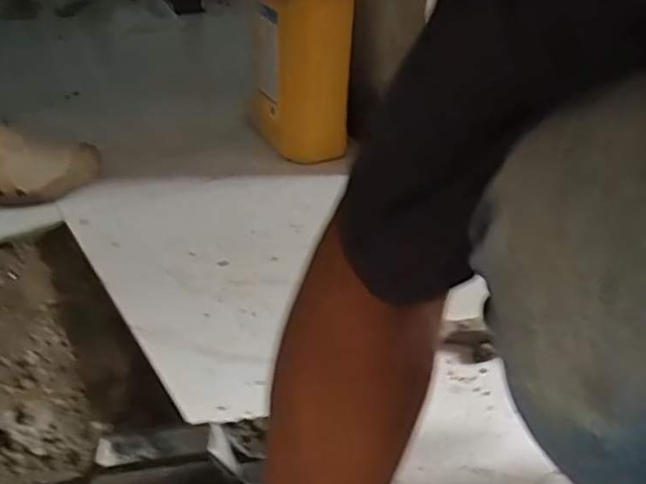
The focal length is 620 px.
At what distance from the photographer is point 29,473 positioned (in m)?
0.519

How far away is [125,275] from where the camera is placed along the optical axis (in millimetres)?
717

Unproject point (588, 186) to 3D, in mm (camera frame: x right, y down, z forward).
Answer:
(73, -15, 170)

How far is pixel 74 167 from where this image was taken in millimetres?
864

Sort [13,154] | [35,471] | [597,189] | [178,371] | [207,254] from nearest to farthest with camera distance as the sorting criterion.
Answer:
[597,189], [35,471], [178,371], [207,254], [13,154]

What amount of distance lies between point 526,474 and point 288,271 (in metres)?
0.340

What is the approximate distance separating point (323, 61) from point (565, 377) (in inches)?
29.81

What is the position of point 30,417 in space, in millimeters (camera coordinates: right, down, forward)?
(-277, 166, 587)

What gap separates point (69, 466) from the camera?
522mm

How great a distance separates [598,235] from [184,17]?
1.723m

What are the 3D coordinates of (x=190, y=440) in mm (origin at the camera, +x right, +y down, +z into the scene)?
(-105, 157, 490)

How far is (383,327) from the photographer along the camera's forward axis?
0.288 m

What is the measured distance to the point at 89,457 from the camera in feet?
1.707

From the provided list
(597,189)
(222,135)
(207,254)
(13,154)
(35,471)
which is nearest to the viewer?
(597,189)

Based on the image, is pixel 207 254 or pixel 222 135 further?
pixel 222 135

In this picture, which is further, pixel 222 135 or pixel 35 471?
pixel 222 135

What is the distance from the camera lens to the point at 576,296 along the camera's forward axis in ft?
0.569

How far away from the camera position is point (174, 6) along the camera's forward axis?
1691mm

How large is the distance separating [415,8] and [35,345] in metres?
0.694

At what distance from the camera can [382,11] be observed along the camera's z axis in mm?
940

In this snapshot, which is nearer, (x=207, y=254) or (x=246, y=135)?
(x=207, y=254)

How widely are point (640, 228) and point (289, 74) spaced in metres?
0.762

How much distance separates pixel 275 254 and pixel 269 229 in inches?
2.12
